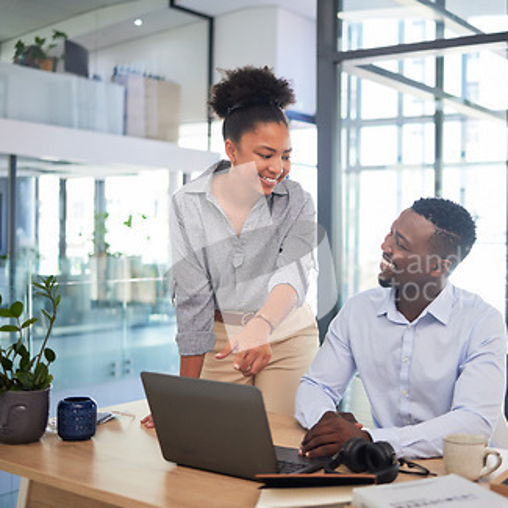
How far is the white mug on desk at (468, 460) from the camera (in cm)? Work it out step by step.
Endpoints: (442, 457), (502, 457)
Real span ≈ 12.1 cm
Span in pixels = 502 - 442 = 60 px
Focal length ≈ 770 px
Distance from the camera = focal length * real span / span in pixels = 770 * 12.1 / 60 = 155.3 cm
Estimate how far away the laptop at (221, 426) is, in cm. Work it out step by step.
Endpoints: (156, 437), (322, 461)
Real span ≈ 34.8 cm
Span in pixels = sqrt((322 - 156)^2 + (461 - 437)^2) = 168 px
Distance from the camera = focal length * real span / span in pixels = 770 * 34.8 / 168 = 159.5 cm
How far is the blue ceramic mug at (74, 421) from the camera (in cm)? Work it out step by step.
Endpoints: (77, 396), (77, 441)
Real span ≈ 11.1 cm
Span in pixels = 441 - 396 = 45 px
Distance from the camera = focal length * real span / span in pixels = 770 * 11.1 / 45 = 189.9 cm
